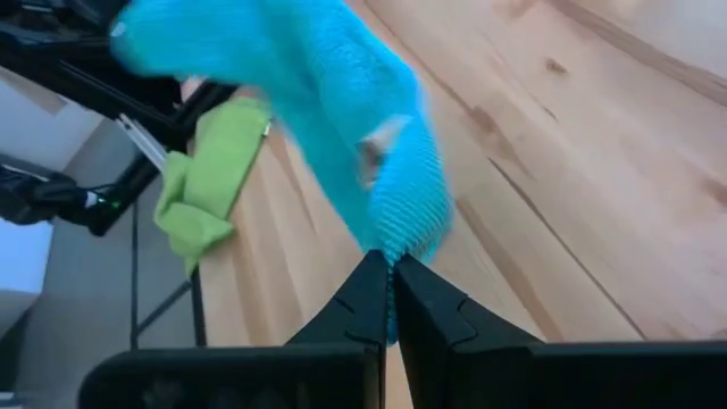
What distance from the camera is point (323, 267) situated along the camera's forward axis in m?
0.361

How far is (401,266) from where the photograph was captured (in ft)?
0.303

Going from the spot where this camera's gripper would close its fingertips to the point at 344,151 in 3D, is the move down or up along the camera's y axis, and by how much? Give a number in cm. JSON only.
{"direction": "up", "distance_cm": 4.1}

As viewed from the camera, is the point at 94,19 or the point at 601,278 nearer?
the point at 601,278

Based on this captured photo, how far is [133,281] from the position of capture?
2.299 meters

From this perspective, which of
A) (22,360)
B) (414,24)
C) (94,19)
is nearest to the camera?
(414,24)

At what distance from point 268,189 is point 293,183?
44 millimetres

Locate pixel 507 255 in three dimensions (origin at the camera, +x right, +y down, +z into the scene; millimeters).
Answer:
(105, 38, 264)

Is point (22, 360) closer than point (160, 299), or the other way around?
point (160, 299)

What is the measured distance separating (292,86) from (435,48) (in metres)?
0.252

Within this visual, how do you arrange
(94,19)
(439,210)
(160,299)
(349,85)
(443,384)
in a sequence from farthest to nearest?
(160,299)
(94,19)
(349,85)
(439,210)
(443,384)

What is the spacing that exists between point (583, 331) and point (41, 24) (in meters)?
0.704

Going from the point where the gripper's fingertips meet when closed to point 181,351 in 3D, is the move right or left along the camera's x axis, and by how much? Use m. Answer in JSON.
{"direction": "left", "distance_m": 0.027}

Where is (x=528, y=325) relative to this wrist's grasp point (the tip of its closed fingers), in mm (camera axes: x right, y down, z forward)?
(99, 63, 131)

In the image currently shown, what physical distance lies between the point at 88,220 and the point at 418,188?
0.778 metres

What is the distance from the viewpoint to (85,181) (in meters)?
3.587

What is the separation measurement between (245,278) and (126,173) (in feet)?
1.458

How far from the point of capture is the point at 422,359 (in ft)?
0.250

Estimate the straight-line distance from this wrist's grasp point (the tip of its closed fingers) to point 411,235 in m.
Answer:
0.010

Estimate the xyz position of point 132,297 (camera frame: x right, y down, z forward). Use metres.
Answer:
(-1.400, 0.584, 2.238)

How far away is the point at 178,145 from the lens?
0.629 metres

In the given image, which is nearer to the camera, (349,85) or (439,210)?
(439,210)

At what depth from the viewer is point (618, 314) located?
8.49 inches

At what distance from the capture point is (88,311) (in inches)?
100.06

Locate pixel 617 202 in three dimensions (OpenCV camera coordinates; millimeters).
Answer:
(165, 1, 236)

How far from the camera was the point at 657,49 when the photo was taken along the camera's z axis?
25.4cm
